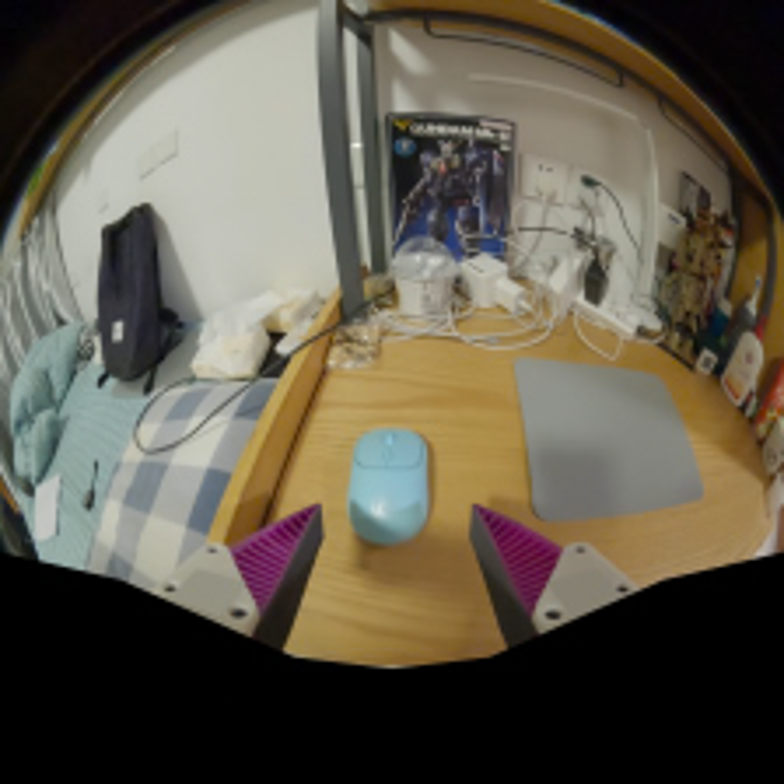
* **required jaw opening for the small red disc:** no small red disc visible
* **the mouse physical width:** 6.2 centimeters
